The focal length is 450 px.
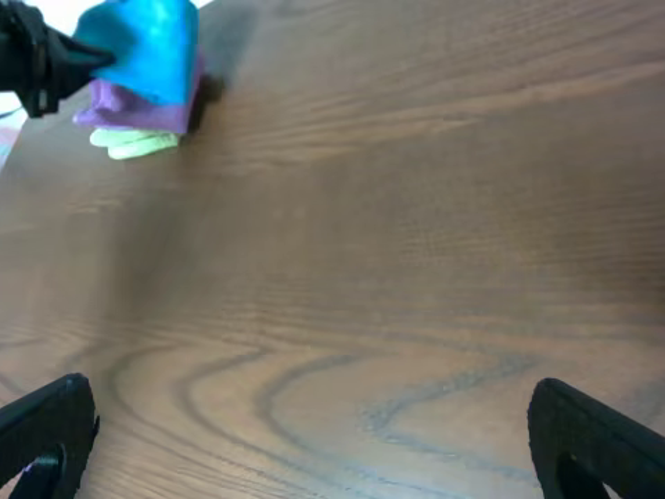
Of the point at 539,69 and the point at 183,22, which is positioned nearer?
the point at 539,69

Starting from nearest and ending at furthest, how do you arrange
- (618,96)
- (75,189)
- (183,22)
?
(618,96) → (183,22) → (75,189)

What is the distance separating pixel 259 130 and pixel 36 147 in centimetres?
60.9

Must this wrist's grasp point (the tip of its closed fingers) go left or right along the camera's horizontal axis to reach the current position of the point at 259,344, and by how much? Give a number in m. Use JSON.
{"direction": "left", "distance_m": 0.055}

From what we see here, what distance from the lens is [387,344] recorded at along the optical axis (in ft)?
1.031

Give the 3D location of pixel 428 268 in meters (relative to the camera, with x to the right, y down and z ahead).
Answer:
(0.067, 0.013, 0.321)

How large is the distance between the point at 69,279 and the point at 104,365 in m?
0.171

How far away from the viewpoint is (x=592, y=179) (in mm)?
288

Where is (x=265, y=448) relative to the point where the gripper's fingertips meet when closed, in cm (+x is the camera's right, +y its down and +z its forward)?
(-4.4, 11.3, 23.5)

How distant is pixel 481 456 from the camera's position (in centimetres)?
25.9

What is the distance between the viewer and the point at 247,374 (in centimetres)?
36.4

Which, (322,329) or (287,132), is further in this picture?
(287,132)

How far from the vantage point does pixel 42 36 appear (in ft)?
1.338

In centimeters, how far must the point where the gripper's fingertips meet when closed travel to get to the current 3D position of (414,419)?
21.2

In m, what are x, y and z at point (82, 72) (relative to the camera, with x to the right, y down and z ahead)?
(-0.265, -0.187, 0.458)

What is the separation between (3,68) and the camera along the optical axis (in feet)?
1.328

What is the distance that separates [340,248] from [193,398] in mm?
183

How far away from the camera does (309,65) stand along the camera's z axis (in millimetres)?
482

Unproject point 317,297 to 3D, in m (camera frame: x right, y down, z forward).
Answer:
(-0.012, 0.038, 0.359)

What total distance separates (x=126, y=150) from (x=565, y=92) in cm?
52.1

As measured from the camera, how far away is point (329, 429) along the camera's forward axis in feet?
1.022

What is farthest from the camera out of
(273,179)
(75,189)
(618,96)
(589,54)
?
(75,189)

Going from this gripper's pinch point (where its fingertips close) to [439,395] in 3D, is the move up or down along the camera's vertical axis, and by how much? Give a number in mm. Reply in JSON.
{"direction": "down", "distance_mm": 56}

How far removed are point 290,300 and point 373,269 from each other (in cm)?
7.7

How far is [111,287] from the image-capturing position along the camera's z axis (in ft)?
1.690

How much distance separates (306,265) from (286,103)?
0.653ft

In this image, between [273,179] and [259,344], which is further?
[273,179]
